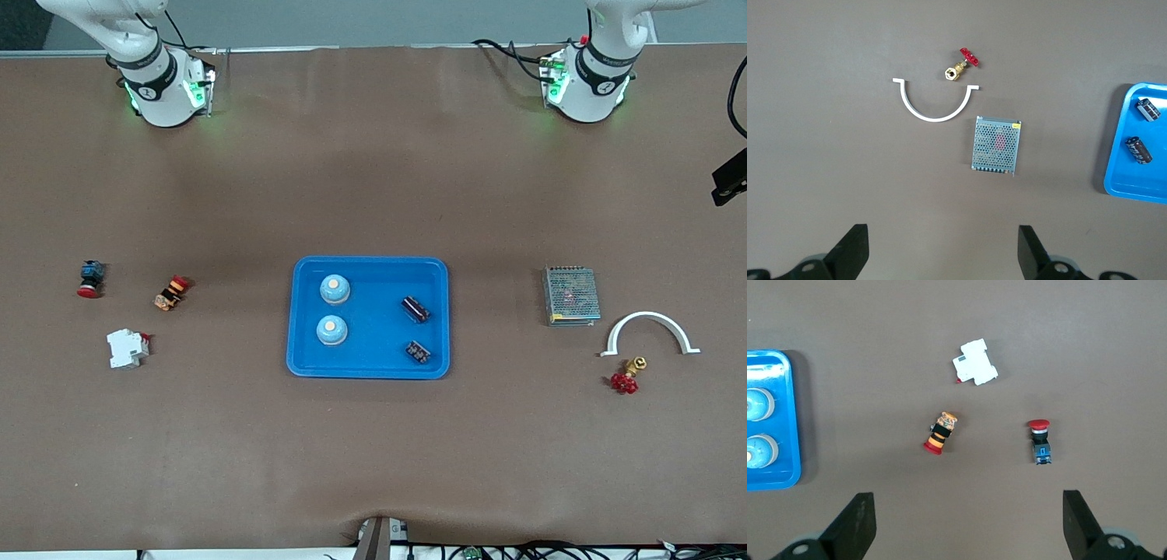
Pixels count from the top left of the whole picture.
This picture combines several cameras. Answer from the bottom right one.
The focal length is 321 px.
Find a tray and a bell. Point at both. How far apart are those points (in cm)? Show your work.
Tray: at (794, 429), depth ~ 58.9 cm
Bell: at (757, 450), depth ~ 58.5 cm
Gap across the image ~ 7.6 cm
Depth gap = 58.9 - 58.5 = 0.4 cm
Total distance = sqrt(gap across the image**2 + depth gap**2) = sqrt(7.6**2 + 0.4**2) = 7.6 cm
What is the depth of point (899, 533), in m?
0.63
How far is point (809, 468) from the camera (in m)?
0.63
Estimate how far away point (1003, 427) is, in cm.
61.7
